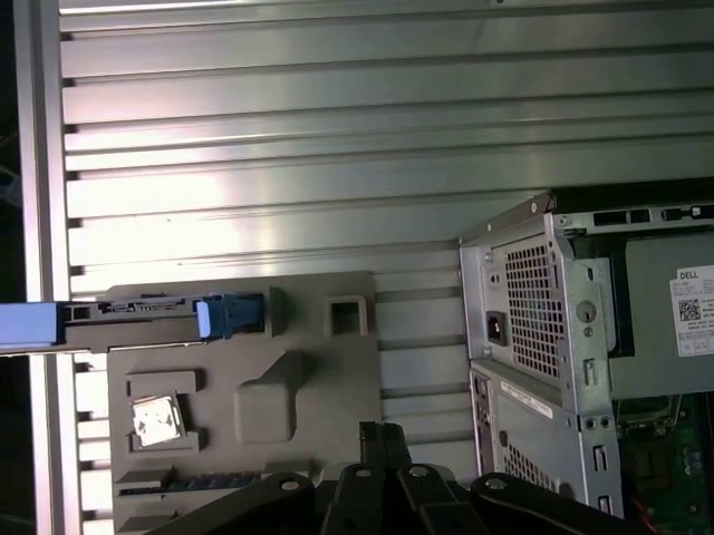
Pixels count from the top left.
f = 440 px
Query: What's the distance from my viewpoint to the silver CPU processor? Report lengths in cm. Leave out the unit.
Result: 19.6
